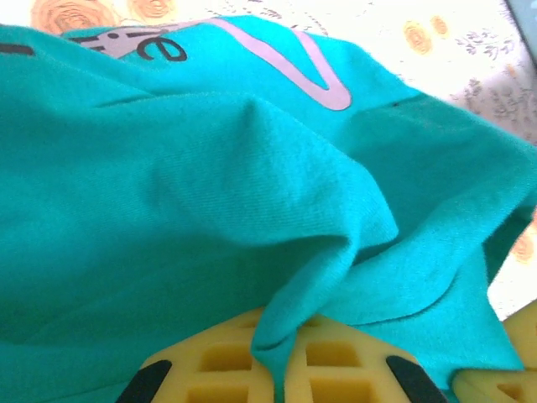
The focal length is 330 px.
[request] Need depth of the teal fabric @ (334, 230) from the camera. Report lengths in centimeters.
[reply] 7.4
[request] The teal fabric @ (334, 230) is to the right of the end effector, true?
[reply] yes
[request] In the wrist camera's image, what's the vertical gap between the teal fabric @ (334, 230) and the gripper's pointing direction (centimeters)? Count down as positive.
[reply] -3.3
